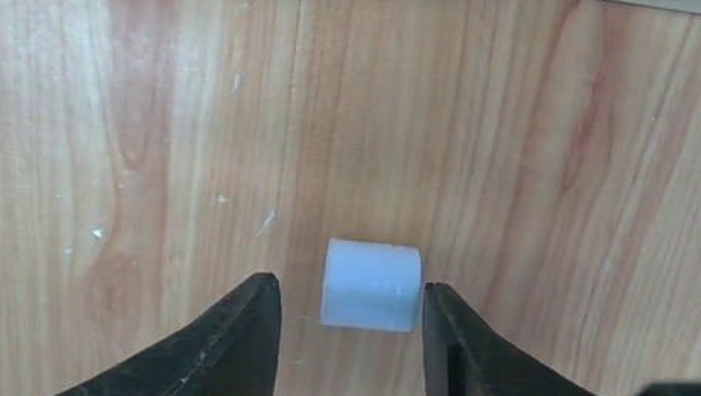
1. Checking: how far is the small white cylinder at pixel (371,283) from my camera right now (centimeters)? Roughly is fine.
14
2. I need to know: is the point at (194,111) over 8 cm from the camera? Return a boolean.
True
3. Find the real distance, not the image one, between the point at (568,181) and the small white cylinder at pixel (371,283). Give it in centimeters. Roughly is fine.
5
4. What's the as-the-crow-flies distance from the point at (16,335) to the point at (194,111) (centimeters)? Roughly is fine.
8
